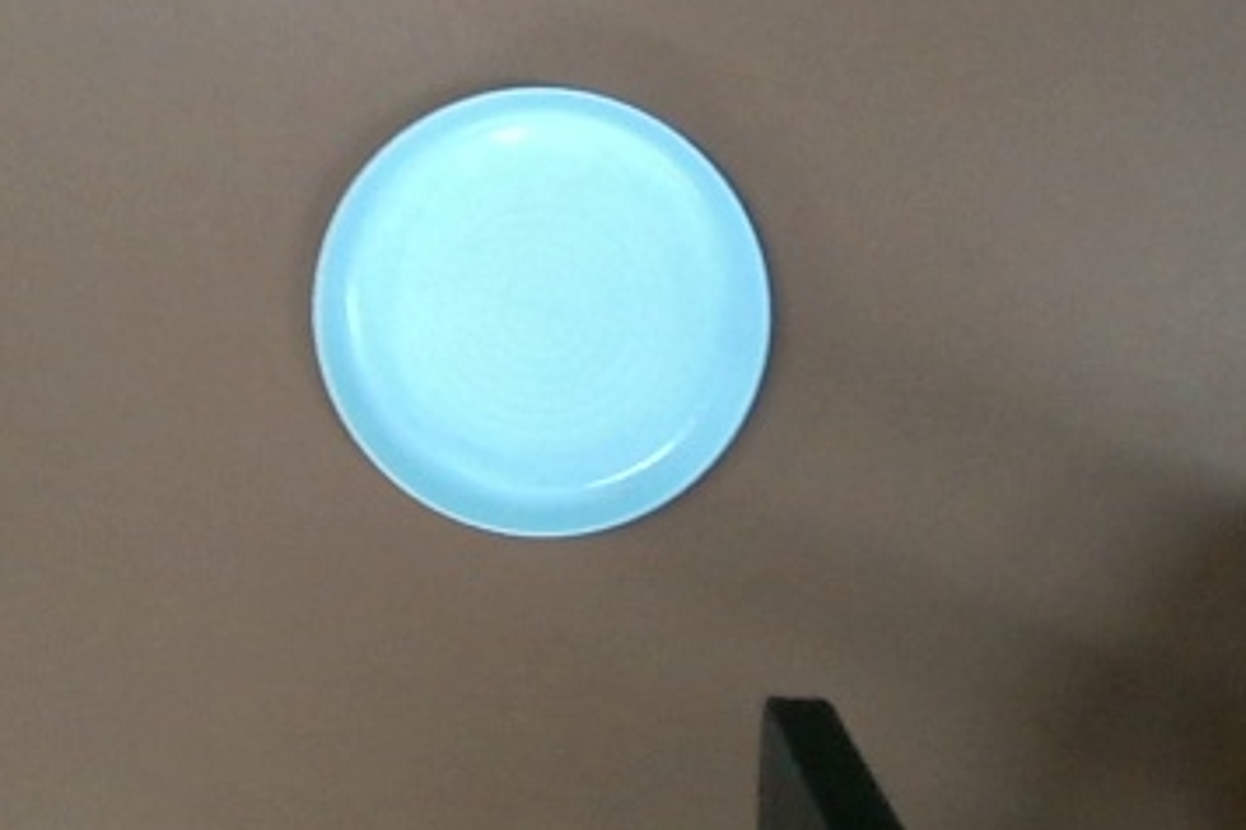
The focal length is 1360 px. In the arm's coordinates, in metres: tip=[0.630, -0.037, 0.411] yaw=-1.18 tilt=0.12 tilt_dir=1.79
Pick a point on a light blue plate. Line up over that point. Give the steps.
Light blue plate: at (540, 316)
Spot straight below the gripper: (535, 341)
Offset right in the picture ≈ 0.002 m
Offset up in the picture ≈ 0.010 m
Picture right, in the arm's axes = (cos(yaw), sin(yaw)) = (cos(-1.18), sin(-1.18)) = (0.381, -0.925)
Picture up, in the arm's axes = (-sin(yaw), cos(yaw)) = (0.925, 0.381)
Move = offset right × picture right + offset up × picture up = 0.002 × (0.381, -0.925) + 0.010 × (0.925, 0.381) = (0.010, 0.002) m
Goal = tip + move = (0.630, -0.037) + (0.010, 0.002) = (0.640, -0.035) m
Distance to move = √(0.010² + 0.002²) = 0.010 m
Lined up to begin with (within 0.02 m)? 0.010 < 0.02, so yes
